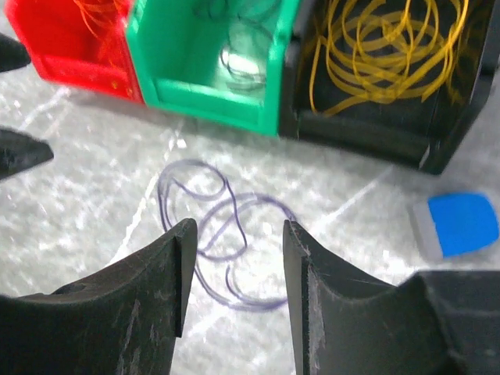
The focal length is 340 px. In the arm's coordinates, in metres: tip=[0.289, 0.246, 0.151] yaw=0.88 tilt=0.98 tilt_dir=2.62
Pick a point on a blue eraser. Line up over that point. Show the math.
Blue eraser: pixel (454, 219)
Going straight down, the gripper lands at: (288, 223)
Gap right in the image ≈ 0.121 m
Gap up in the image ≈ 0.004 m
Image right, in the arm's axes = (cos(yaw), sin(yaw)) = (cos(0.88), sin(0.88)) = (0.637, 0.771)
Image up, in the arm's axes = (-sin(yaw), cos(yaw)) = (-0.771, 0.637)
Move = gap right · image right + gap up · image up = 0.121 · (0.637, 0.771) + 0.004 · (-0.771, 0.637) = (0.074, 0.096) m
Goal = tip + move = (0.289, 0.246) + (0.074, 0.096) = (0.363, 0.342) m
Distance to move = √(0.074² + 0.096²) = 0.121 m
Lined up to begin with (within 0.02 m)? 0.121 ≥ 0.02, so no
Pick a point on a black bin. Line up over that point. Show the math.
Black bin: pixel (424, 120)
Going straight down, the gripper lands at: (288, 223)
Gap right in the image ≈ 0.109 m
Gap up in the image ≈ 0.081 m
Image right, in the arm's axes = (cos(yaw), sin(yaw)) = (cos(0.88), sin(0.88)) = (0.637, 0.771)
Image up, in the arm's axes = (-sin(yaw), cos(yaw)) = (-0.771, 0.637)
Move = gap right · image right + gap up · image up = 0.109 · (0.637, 0.771) + 0.081 · (-0.771, 0.637) = (0.007, 0.136) m
Goal = tip + move = (0.289, 0.246) + (0.007, 0.136) = (0.296, 0.382) m
Distance to move = √(0.007² + 0.136²) = 0.136 m
Lined up to begin with (within 0.02 m)? 0.136 ≥ 0.02, so no
